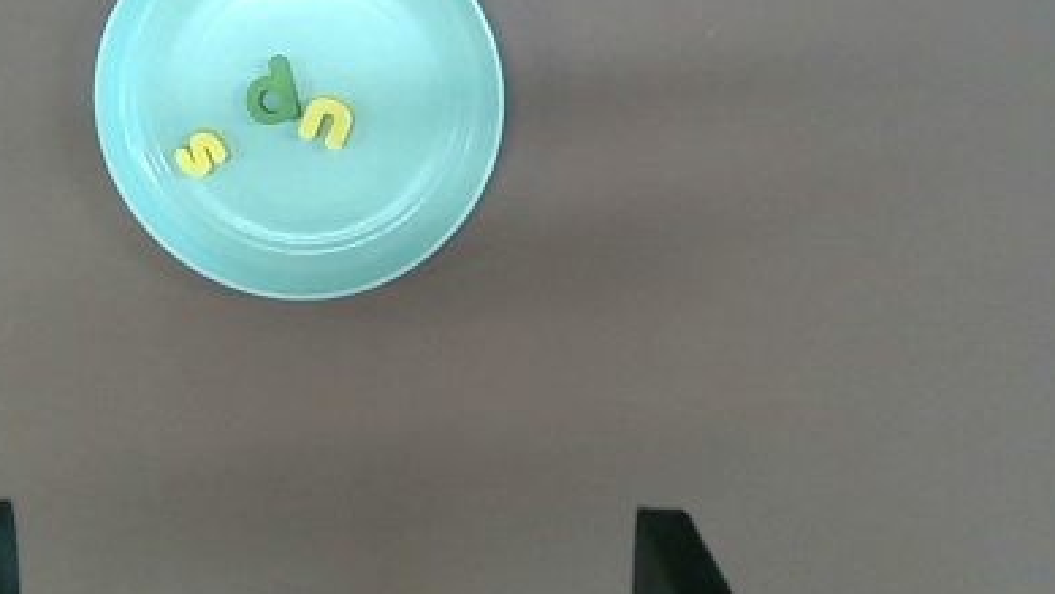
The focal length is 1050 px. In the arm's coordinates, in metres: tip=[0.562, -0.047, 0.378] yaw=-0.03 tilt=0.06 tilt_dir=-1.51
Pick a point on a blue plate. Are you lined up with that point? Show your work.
Blue plate: pixel (299, 66)
Going straight down, the gripper lands at: (372, 138)
Error right in the image ≈ -0.036 m
Error up in the image ≈ 0.037 m
Image right, in the arm's axes = (cos(yaw), sin(yaw)) = (cos(-0.03), sin(-0.03)) = (1.000, -0.030)
Image up, in the arm's axes = (-sin(yaw), cos(yaw)) = (0.030, 1.000)
Move = error right · image right + error up · image up = -0.036 · (1.000, -0.030) + 0.037 · (0.030, 1.000) = (-0.035, 0.038) m
New position = tip + move = (0.562, -0.047) + (-0.035, 0.038) = (0.527, -0.009) m
Distance to move = √((-0.035)² + 0.038²) = 0.052 m
Lined up (within 0.02 m)? 0.052 ≥ 0.02, so no
